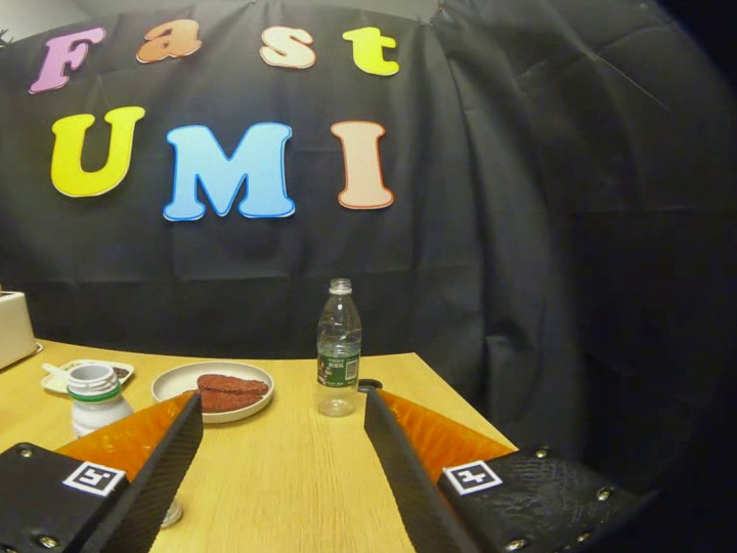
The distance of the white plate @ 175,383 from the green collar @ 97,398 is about 38.7cm.
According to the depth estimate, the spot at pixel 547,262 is 80.7cm from the camera.
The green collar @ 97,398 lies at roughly 14.1cm from the camera.
